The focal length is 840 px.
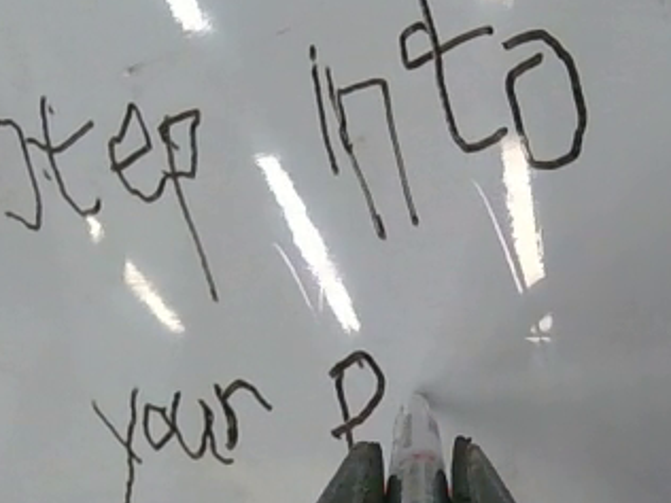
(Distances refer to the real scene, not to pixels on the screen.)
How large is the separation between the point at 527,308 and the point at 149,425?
0.440 ft

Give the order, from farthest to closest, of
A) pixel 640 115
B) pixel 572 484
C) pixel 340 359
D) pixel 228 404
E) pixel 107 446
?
1. pixel 107 446
2. pixel 228 404
3. pixel 340 359
4. pixel 572 484
5. pixel 640 115

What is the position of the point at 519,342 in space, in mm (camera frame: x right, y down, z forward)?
(47, 23, 208)

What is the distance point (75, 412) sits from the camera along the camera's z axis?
28.6 centimetres

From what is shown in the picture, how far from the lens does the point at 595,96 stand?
0.18 m

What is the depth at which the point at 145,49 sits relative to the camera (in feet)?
0.77

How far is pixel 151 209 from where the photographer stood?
0.25 metres

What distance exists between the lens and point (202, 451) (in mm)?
265

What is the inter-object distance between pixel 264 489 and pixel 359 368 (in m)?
0.06

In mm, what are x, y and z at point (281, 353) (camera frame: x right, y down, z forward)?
(-15, 29, 241)

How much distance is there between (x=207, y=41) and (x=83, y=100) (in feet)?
0.15

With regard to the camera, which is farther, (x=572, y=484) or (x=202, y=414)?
(x=202, y=414)

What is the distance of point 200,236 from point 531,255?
0.10 m

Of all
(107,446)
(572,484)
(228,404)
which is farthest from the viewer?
(107,446)

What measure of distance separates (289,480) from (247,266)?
0.07m

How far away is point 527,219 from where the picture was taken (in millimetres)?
197

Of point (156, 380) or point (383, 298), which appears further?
point (156, 380)

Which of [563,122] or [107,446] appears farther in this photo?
[107,446]

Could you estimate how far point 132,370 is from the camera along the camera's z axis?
0.27 meters

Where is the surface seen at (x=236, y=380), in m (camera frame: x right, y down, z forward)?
(-0.029, 0.039, 0.251)

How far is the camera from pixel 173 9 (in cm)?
22.9

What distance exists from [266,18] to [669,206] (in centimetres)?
10.8

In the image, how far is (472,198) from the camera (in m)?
0.20
